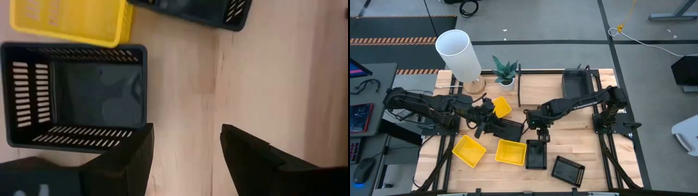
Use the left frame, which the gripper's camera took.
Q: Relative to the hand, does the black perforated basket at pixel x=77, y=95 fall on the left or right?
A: Left for the black perforated basket at pixel x=77, y=95.
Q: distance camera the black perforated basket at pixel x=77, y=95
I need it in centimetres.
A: About 23.6cm.
